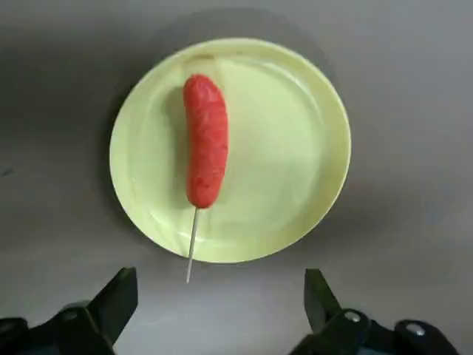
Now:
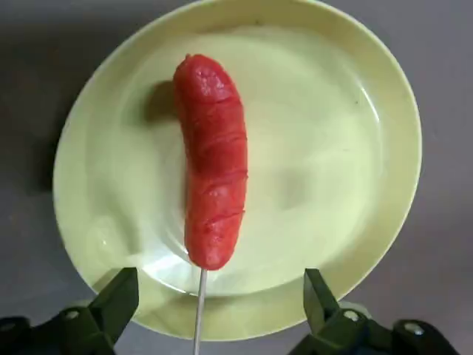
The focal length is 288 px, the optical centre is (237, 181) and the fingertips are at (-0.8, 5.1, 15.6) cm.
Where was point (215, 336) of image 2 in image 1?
[205, 257]
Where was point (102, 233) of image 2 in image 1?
[136, 180]
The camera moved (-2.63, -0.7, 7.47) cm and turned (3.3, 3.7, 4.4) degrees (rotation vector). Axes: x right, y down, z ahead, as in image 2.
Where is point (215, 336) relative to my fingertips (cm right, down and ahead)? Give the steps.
In image 1: (205, 257)
Lens distortion: small
Without the rotation = (205, 257) rotated by (-3.3, -3.7, -4.4) degrees = (192, 279)
Disparity in y = 279 - 336 = -57 px
Pixels from centre = 279 - 181 = 98 px
Depth = (focal length * move down - pixels from centre * move ahead) / disparity = (288 * (-0.7) - 98 * 7.47) / (-57) = (-201.6 - 732.06) / (-57) = -933.66 / (-57) = 16.4 cm
Right of the camera = (x - centre x) * depth / focal length = (215 - 237) * 16.4 / 288 = -1.3 cm
Down from the camera = (y - centre y) * depth / focal length = (336 - 181) * 16.4 / 288 = 8.8 cm
Offset = (right, down, depth) - fingertips = (-1.3, 8.8, 16.4) - (-0.8, 5.1, 15.6) = (-0.5, 3.7, 0.8) cm
If I closed now, would that point be between the fingertips? no
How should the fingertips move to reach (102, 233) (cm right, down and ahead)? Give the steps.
In image 1: (136, 180)
Lens distortion: small
Without the rotation = (136, 180) rotated by (-3.3, -3.7, -4.4) degrees = (115, 205)
Disparity in y = 205 - 233 = -28 px
Pixels from centre = 205 - 181 = 24 px
Depth = (focal length * move down - pixels from centre * move ahead) / disparity = (288 * (-0.7) - 24 * 7.47) / (-28) = (-201.6 - 179.28) / (-28) = -380.88 / (-28) = 13.6 cm
Right of the camera = (x - centre x) * depth / focal length = (102 - 237) * 13.6 / 288 = -6.4 cm
Down from the camera = (y - centre y) * depth / focal length = (233 - 181) * 13.6 / 288 = 2.5 cm
Offset = (right, down, depth) - fingertips = (-6.4, 2.5, 13.6) - (-0.8, 5.1, 15.6) = (-5.6, -2.6, -2.0) cm
If I closed now, would that point be between the fingertips? no
